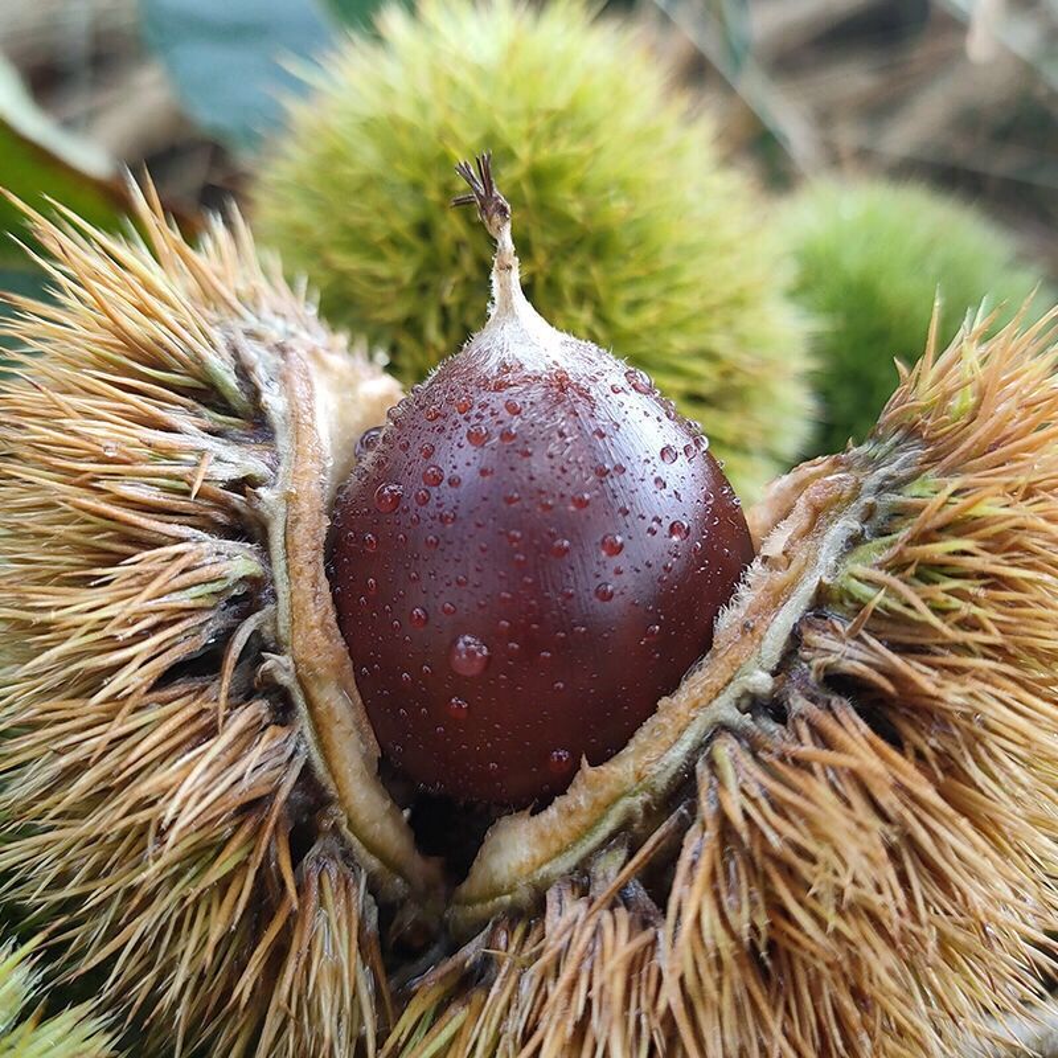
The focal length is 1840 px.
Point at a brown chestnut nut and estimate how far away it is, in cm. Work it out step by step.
Location: (528, 557)
Edges: (486, 160), (491, 800)
Apparent size = sqrt((491 - 486)**2 + (800 - 160)**2) = 640 px
True size ~ 4.1 cm
Depth = focal length * true size / apparent size = 1840 * 4.1 / 640 = 11.8 cm
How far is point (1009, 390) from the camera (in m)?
0.119
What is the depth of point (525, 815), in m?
0.120
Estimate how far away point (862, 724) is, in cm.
11.2
